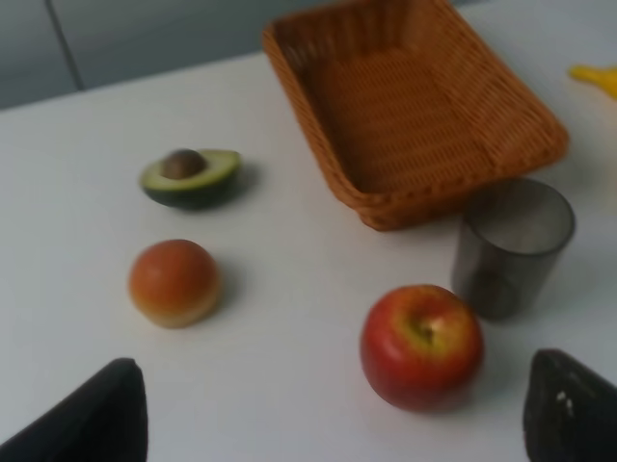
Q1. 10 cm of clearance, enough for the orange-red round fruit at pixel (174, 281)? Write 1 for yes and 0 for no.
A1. 1

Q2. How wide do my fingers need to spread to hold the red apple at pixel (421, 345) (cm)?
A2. Approximately 7.8 cm

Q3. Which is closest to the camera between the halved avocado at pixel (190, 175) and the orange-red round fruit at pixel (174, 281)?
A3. The orange-red round fruit

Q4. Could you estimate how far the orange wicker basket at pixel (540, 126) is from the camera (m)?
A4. Approximately 0.494 m

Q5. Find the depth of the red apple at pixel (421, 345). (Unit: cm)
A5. Approximately 36.1 cm

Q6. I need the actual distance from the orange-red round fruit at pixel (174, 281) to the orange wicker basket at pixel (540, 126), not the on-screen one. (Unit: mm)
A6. Approximately 323 mm

